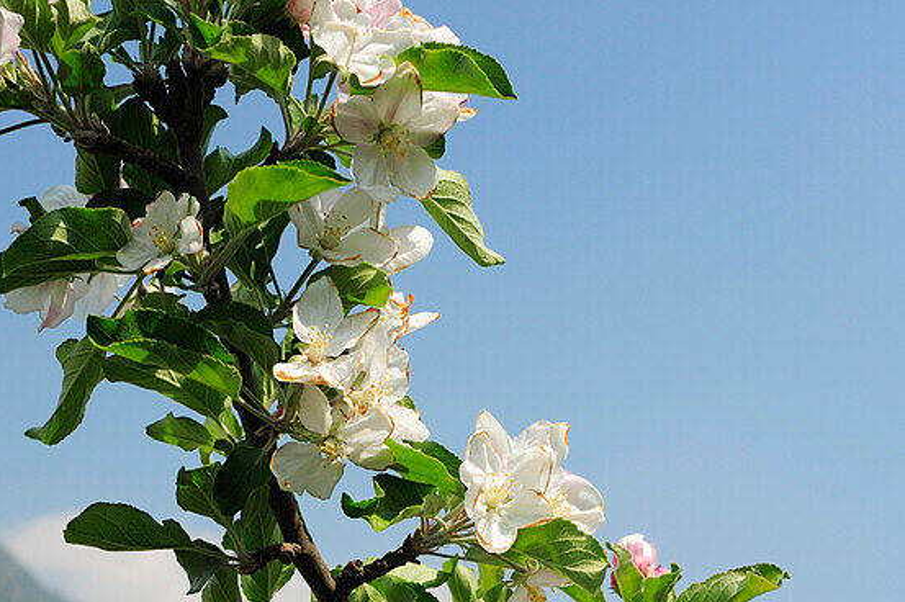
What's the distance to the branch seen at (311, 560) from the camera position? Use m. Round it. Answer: The branch seen at (311, 560) sits about 0.62 m away.
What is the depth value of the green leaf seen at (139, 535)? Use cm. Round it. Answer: Roughly 62 cm from the viewpoint.
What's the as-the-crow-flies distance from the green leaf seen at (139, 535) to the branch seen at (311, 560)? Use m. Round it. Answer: I get 0.06 m.
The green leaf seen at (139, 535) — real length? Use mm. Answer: around 53 mm
